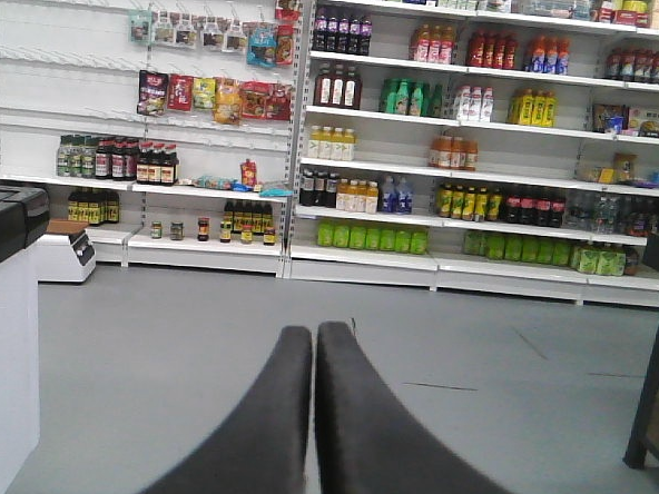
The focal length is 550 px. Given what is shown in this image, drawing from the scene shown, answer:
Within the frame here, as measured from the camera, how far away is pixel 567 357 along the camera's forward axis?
2.602m

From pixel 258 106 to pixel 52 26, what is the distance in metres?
1.243

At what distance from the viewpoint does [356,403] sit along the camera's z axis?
8.7cm

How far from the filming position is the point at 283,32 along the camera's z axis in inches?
124.26

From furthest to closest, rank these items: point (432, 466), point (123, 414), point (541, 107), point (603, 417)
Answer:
point (541, 107)
point (603, 417)
point (123, 414)
point (432, 466)

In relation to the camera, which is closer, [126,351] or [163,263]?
[126,351]

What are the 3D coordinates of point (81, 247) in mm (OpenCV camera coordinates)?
(-1256, 2, 2785)

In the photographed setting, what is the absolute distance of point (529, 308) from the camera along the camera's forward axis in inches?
123.42

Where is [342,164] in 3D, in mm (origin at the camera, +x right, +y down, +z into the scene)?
(72, -467, 3082)

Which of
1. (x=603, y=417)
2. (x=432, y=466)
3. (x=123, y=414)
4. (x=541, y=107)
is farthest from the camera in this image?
(x=541, y=107)

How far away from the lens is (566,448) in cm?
189.0

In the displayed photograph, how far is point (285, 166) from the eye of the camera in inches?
133.60

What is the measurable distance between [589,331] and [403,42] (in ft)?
6.190

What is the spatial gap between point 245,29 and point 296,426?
3.355 metres

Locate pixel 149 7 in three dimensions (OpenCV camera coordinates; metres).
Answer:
(-1.024, -1.369, 3.085)

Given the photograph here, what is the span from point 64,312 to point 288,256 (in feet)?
3.958

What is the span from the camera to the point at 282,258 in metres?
3.136

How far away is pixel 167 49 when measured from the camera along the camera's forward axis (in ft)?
10.358

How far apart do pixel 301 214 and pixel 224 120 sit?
73.1 centimetres

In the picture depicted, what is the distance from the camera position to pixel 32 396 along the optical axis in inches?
40.69

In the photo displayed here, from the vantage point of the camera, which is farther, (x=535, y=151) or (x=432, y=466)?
(x=535, y=151)

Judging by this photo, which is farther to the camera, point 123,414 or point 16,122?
point 16,122

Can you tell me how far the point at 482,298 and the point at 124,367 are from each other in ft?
6.602
